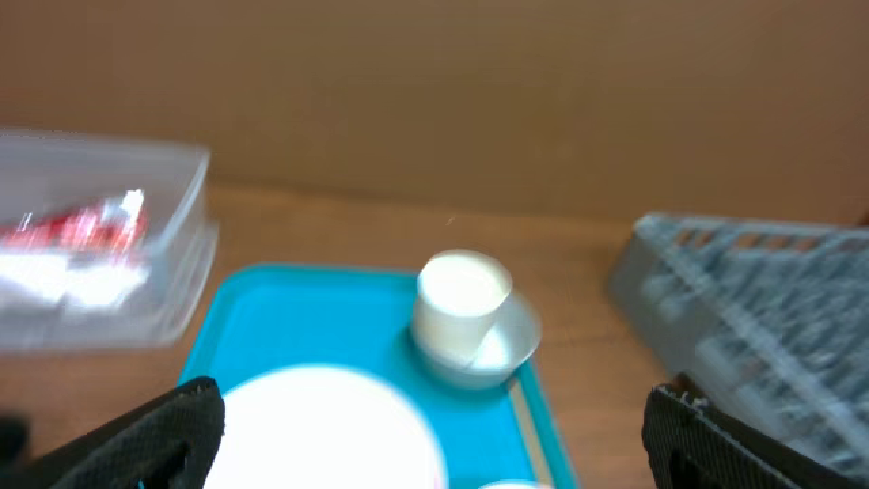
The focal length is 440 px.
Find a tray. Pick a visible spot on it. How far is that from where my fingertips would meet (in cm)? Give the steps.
Where the fingertips would meet: at (431, 402), depth ~ 9.5 cm
Tray: at (293, 314), depth ~ 44.0 cm
Ahead = object depth - fingertip depth = 44.0 - 9.5 = 34.5 cm
Right of the fingertips ~ -14.1 cm
Down from the fingertips ~ 3.4 cm
Straight-line distance = sqrt(ahead**2 + right**2 + down**2) = sqrt(34.5**2 + (-14.1)**2 + 3.4**2) = 37.4 cm
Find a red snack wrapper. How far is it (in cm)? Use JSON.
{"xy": [103, 226], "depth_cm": 43.8}
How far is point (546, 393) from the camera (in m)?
0.42
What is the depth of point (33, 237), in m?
0.41
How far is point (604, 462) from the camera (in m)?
0.37
